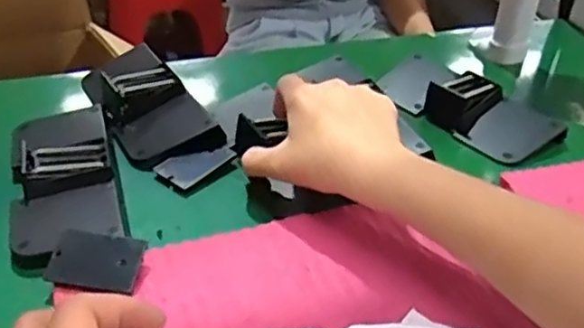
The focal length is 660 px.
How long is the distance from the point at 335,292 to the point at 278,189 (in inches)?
3.95

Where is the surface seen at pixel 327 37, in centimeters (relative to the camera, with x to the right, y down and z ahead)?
(5.9, -20.9, 108.2)

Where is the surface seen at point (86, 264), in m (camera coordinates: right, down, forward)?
(-0.126, 0.061, 0.402)

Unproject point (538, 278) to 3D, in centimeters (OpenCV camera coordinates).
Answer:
(12.5, 5.8, 33.2)

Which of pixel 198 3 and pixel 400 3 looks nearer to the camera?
pixel 400 3

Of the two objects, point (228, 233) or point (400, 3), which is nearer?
point (228, 233)

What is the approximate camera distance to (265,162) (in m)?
0.455

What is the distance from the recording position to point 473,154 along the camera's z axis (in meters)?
0.547

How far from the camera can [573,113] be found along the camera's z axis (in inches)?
23.79

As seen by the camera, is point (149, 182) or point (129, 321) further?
point (149, 182)

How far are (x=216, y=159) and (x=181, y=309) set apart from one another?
0.153m

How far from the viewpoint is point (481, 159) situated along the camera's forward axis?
542 millimetres

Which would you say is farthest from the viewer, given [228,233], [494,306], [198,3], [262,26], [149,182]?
[198,3]

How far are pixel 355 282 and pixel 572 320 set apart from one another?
0.437 feet

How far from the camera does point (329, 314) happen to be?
39.3 cm

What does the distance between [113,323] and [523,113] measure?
42.9cm

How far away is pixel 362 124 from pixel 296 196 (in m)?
0.082

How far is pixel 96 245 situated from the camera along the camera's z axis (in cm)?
41.1

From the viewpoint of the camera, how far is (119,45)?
3.974 ft

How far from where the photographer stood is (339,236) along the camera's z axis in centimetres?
44.4

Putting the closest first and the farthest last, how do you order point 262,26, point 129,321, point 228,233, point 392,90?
point 129,321 < point 228,233 < point 392,90 < point 262,26

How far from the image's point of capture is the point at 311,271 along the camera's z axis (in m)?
0.419

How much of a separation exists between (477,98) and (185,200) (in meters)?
0.266
